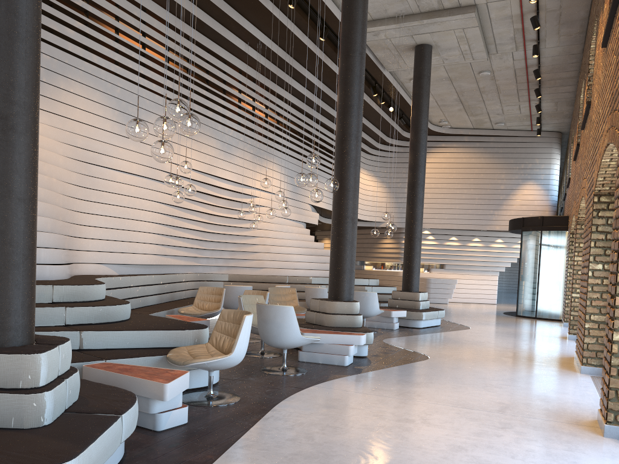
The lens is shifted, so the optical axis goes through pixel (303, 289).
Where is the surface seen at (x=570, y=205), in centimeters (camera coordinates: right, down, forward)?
(674, -212, 1346)

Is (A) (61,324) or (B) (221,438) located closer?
(B) (221,438)

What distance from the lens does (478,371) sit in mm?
6471

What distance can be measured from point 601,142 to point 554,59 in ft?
25.0

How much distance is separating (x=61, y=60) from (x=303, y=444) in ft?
20.8

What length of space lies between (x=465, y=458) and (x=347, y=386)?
1989mm

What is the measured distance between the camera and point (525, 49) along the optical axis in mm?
11668

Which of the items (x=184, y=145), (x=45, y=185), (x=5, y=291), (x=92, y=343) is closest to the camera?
(x=5, y=291)

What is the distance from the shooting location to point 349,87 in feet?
24.4

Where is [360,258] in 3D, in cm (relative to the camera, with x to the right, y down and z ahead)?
(235, -129, 2185)

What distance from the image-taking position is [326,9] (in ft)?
32.5

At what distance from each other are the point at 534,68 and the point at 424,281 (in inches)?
330

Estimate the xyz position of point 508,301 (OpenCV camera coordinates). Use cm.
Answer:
(872, 52, 2269)

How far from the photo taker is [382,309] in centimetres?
1076

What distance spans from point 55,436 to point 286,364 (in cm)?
406

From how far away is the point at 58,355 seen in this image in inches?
112

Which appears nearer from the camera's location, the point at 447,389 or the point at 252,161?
the point at 447,389

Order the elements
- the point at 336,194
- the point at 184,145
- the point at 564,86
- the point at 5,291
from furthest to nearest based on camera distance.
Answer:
the point at 564,86 → the point at 184,145 → the point at 336,194 → the point at 5,291

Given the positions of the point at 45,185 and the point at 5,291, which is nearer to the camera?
the point at 5,291

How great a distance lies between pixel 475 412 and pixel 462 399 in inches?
17.8

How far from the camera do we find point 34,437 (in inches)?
96.6

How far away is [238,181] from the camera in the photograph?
11358mm

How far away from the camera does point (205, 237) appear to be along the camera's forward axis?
11.3m
